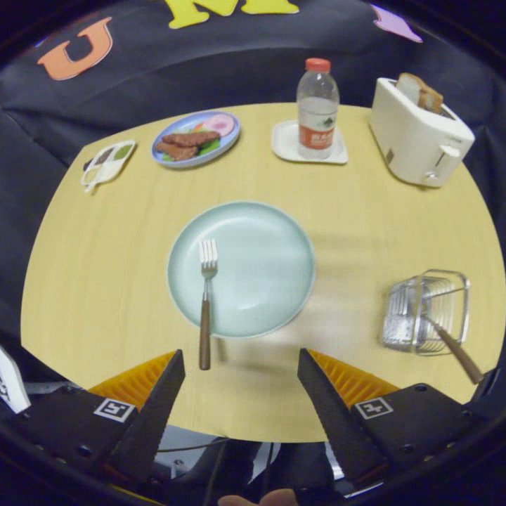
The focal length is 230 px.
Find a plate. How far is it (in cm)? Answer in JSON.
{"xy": [264, 273], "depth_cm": 30.6}
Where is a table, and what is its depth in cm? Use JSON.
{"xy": [103, 282], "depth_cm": 35.8}
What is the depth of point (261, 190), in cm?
36.2
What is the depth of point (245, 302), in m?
0.296
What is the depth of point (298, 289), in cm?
28.3
